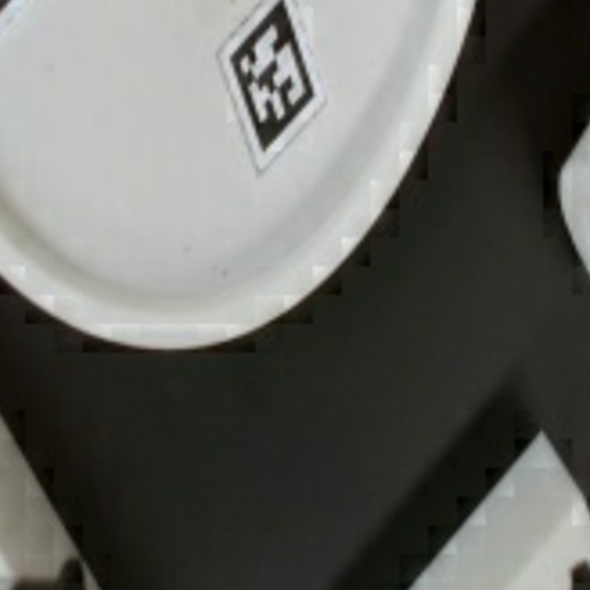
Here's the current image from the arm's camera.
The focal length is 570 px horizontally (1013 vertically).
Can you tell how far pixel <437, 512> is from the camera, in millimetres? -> around 211 millimetres
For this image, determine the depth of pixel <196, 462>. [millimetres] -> around 204 millimetres
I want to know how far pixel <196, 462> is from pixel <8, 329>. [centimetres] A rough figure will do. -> around 7 centimetres
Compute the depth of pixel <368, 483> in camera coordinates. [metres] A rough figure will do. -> around 0.21 metres
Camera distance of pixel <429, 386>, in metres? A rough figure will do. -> around 0.20 metres
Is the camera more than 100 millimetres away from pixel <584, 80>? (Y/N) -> Y
